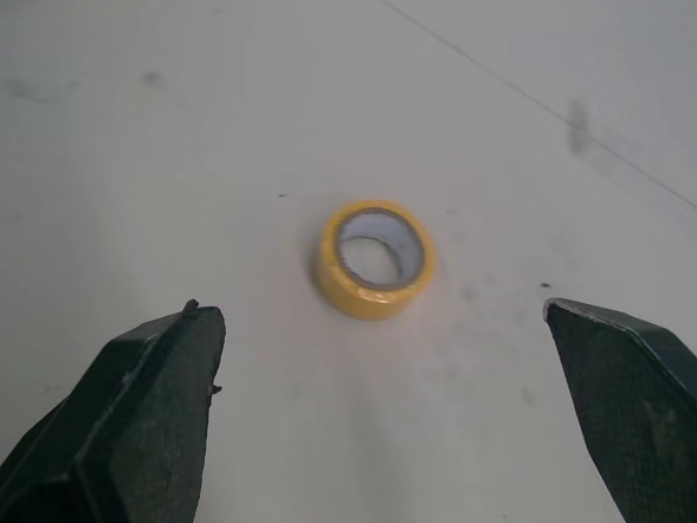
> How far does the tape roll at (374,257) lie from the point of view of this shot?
Roughly 0.184 meters from the viewpoint.
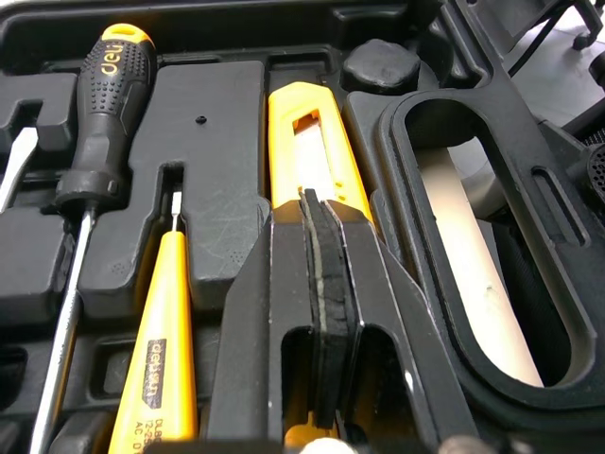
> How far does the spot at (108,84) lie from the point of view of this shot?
Roughly 0.125 meters from the viewpoint.
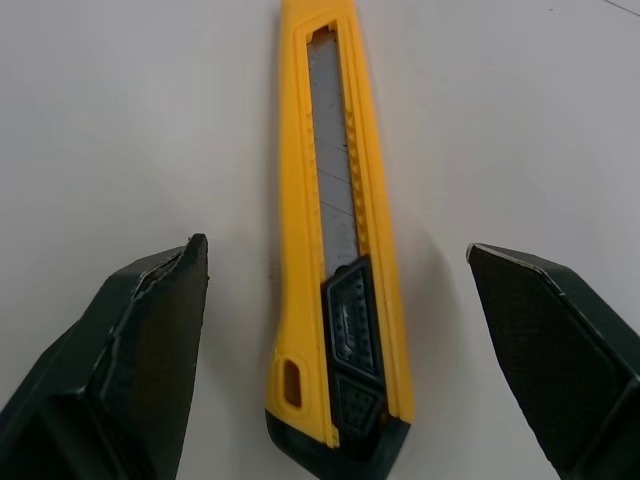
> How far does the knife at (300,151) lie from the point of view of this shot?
Roughly 0.105 meters from the viewpoint.
